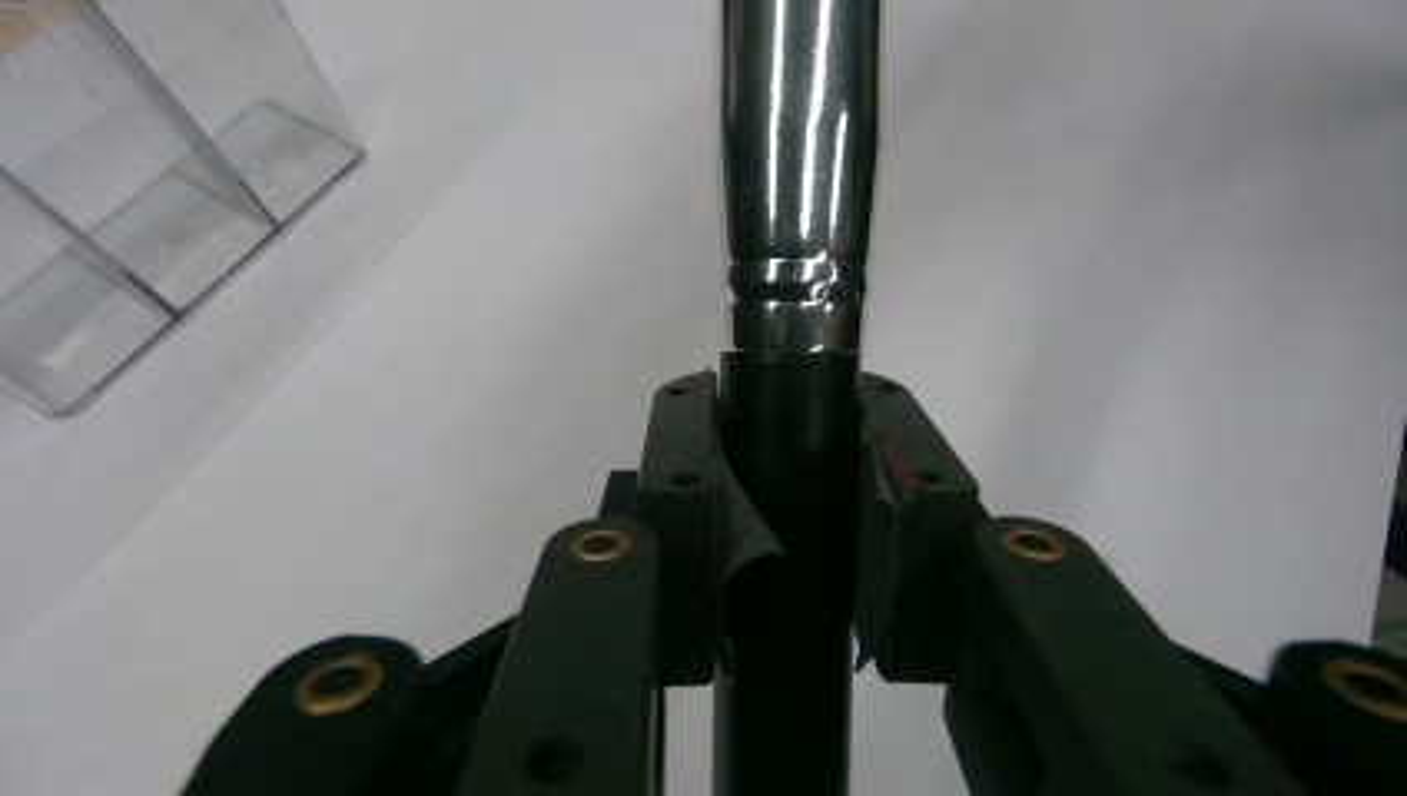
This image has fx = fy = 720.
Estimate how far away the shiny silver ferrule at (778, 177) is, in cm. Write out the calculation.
True span ≈ 1.8 cm
Opposite edges: (725, 177), (871, 177)
Span in the image = 871 − 725 = 146 px
Depth = focal length × true span / span in the image = 720 × 1.8 / 146 = 8.9 cm
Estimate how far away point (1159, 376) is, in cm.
20.0
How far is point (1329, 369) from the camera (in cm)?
19.9
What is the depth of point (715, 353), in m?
0.211
